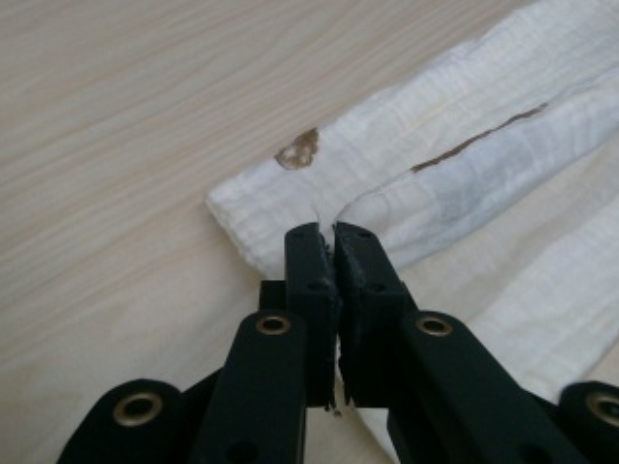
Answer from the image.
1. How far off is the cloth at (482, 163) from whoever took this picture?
I'd estimate 19.3 cm.
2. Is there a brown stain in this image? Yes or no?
yes
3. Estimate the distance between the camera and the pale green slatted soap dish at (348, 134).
I don't see a pale green slatted soap dish.
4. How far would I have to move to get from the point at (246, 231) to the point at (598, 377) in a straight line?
Roughly 14.4 cm in a straight line.
